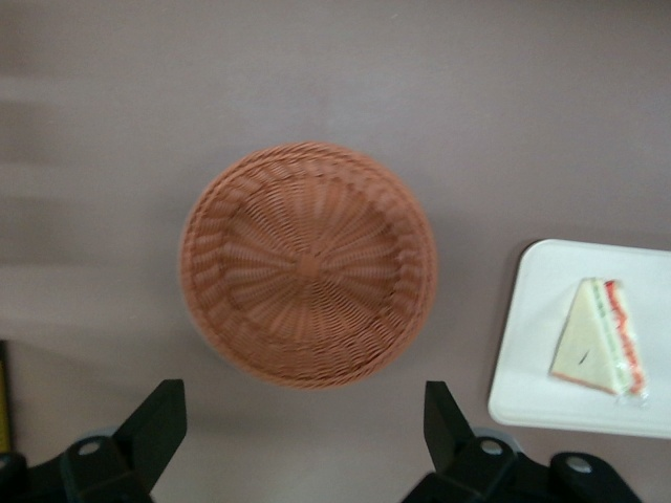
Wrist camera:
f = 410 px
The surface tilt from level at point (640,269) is 0 degrees.
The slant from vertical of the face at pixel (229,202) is 33 degrees.
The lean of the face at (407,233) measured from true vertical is 29 degrees.
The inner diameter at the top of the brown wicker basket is 27 centimeters.
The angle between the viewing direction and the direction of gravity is 13 degrees.
